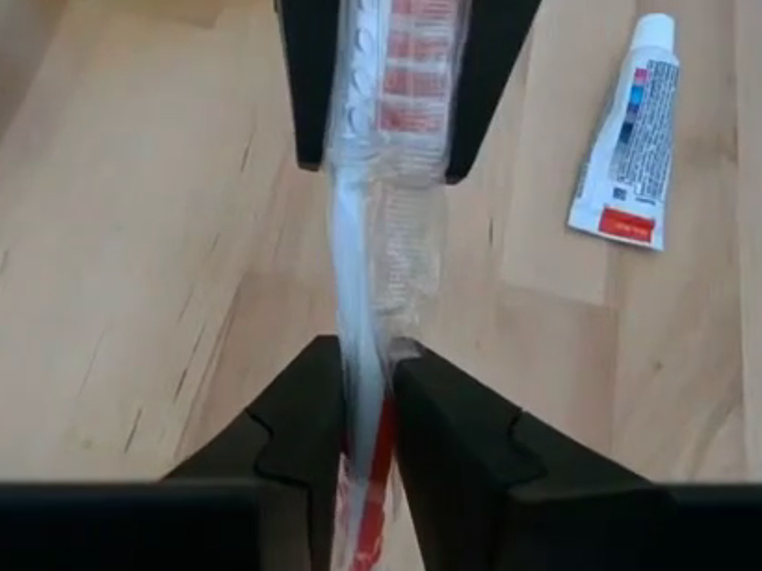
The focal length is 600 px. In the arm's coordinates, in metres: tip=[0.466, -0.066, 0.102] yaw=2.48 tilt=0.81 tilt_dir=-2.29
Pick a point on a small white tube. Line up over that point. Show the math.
Small white tube: pixel (619, 199)
Where the gripper would land: (369, 369)
Offset right in the image ≈ 0.114 m
Offset up in the image ≈ 0.094 m
Image right, in the arm's axes = (cos(yaw), sin(yaw)) = (cos(2.48), sin(2.48)) = (-0.789, 0.614)
Image up, in the arm's axes = (-sin(yaw), cos(yaw)) = (-0.614, -0.789)
Move = offset right · image right + offset up · image up = 0.114 · (-0.789, 0.614) + 0.094 · (-0.614, -0.789) = (-0.148, -0.004) m
Goal = tip + move = (0.466, -0.066) + (-0.148, -0.004) = (0.318, -0.070) m
Length of the move = √((-0.148)² + (-0.004)²) = 0.148 m
Lined up before moving (within 0.02 m)? 0.148 ≥ 0.02, so no
